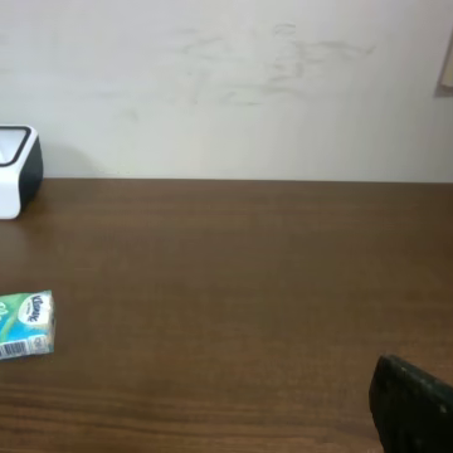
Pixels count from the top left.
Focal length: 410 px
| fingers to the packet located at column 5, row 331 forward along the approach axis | 17.7 cm |
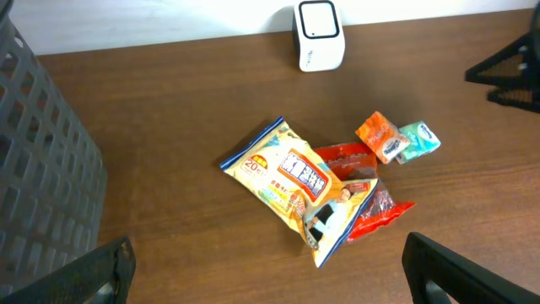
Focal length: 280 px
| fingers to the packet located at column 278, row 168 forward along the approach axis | 28.4 cm |
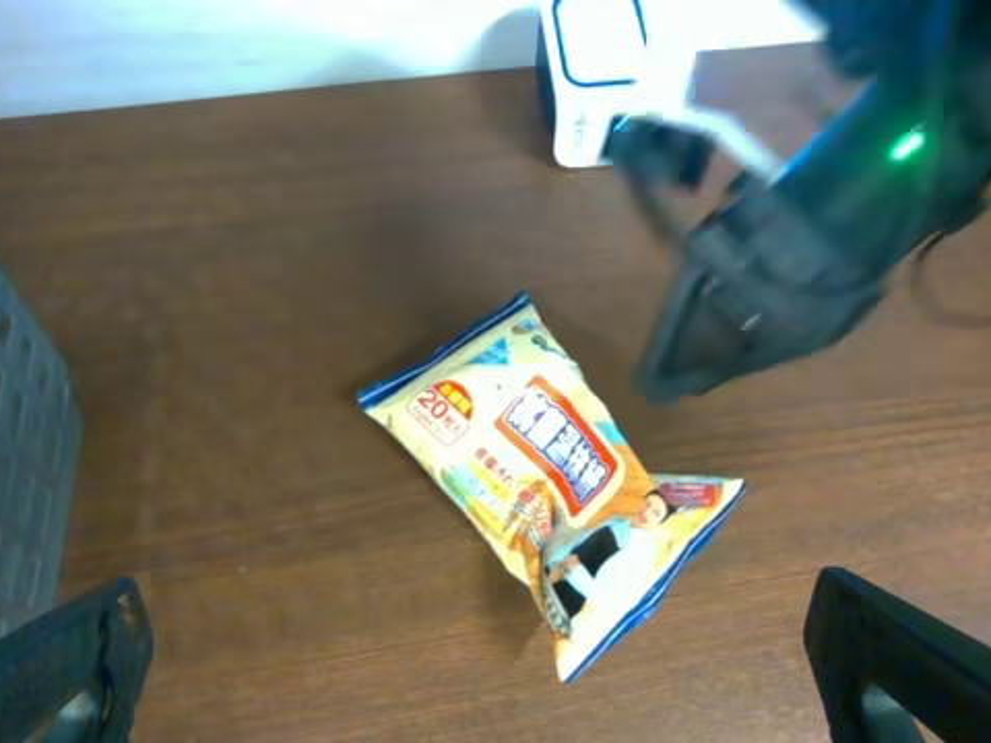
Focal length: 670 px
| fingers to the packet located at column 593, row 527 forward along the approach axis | 21.7 cm |
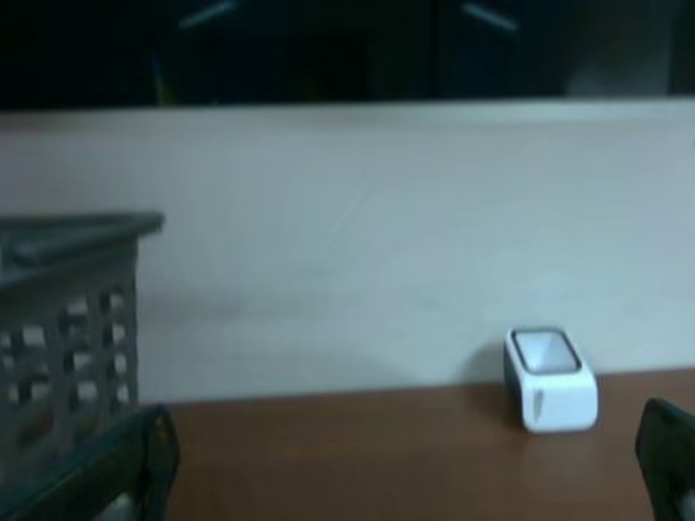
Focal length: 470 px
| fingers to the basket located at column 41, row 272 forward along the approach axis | 12.7 cm |
